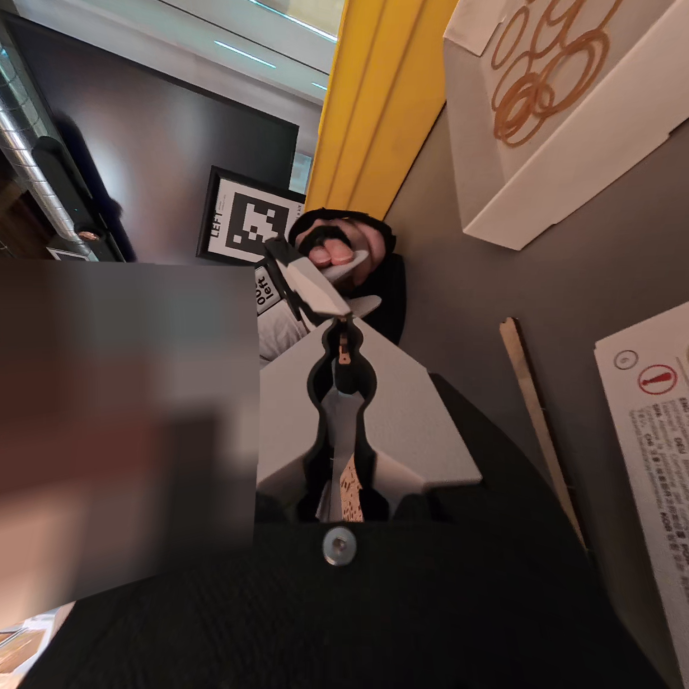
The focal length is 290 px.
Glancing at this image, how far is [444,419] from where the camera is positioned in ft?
0.261

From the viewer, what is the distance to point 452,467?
0.067 m

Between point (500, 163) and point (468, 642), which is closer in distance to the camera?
point (468, 642)

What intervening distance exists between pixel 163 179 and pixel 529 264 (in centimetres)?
163.4

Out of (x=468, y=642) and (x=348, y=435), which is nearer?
(x=468, y=642)

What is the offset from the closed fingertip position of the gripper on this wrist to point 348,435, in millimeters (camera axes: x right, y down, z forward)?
(7, 122, 194)

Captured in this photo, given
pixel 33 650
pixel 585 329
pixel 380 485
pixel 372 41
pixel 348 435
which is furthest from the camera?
pixel 33 650

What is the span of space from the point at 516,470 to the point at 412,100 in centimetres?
31.1

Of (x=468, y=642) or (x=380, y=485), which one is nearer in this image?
(x=468, y=642)

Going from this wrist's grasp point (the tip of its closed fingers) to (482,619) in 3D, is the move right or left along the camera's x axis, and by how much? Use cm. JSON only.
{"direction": "right", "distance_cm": 2.2}

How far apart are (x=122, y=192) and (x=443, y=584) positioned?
186.3 centimetres

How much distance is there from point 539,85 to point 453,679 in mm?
229

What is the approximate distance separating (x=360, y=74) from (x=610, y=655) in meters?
0.333

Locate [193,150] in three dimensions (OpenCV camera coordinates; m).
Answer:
(-0.627, -0.806, 1.199)

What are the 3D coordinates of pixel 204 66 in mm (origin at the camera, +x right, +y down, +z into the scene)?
(-934, -1850, 1922)

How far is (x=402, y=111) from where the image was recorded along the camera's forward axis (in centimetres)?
26.4

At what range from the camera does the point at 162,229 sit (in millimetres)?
1508

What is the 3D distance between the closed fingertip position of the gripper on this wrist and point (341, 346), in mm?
15

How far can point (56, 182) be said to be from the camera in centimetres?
138.5

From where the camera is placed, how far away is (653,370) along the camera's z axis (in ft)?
0.273

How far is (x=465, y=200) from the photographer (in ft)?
0.475

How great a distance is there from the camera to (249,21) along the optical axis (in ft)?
6.357

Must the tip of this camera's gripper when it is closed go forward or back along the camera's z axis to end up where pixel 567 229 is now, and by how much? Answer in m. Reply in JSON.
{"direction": "back", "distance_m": 0.032}

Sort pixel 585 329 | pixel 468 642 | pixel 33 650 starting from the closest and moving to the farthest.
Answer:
pixel 468 642, pixel 585 329, pixel 33 650

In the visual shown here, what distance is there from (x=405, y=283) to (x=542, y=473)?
7.63 inches

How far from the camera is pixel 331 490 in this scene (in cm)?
37.2

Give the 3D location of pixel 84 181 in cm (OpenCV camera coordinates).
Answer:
(-124.1, -78.1, 138.1)
